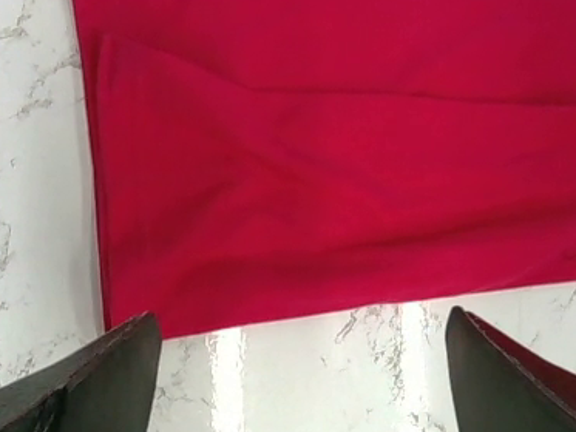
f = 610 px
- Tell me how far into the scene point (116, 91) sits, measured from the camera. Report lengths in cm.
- 29.3 cm
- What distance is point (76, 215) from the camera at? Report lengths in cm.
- 29.2 cm
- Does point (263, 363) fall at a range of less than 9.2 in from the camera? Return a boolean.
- False
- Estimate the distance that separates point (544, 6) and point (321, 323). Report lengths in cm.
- 26.0 cm
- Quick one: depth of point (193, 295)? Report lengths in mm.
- 308 mm
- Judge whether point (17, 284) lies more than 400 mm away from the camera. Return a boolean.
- False
